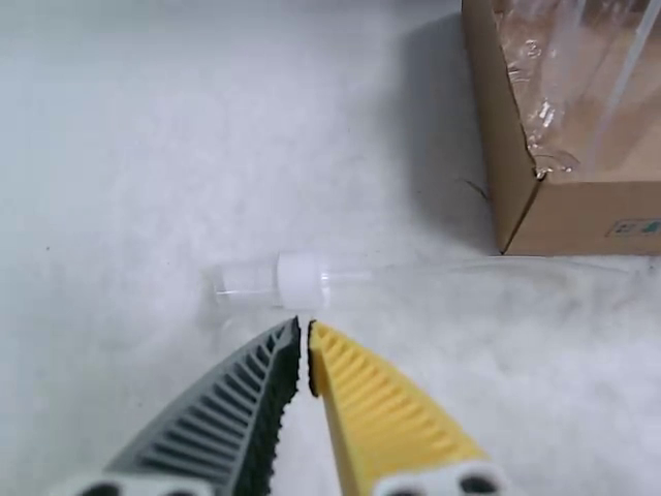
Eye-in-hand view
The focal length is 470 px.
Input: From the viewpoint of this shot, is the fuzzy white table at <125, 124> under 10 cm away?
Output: no
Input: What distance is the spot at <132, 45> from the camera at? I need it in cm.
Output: roughly 27.1 cm
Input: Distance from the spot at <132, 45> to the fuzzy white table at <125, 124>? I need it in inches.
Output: roughly 2.4 in
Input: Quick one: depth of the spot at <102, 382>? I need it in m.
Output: roughly 0.179 m
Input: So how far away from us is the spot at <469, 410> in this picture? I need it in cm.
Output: roughly 16.3 cm
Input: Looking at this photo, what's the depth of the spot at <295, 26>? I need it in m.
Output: roughly 0.266 m
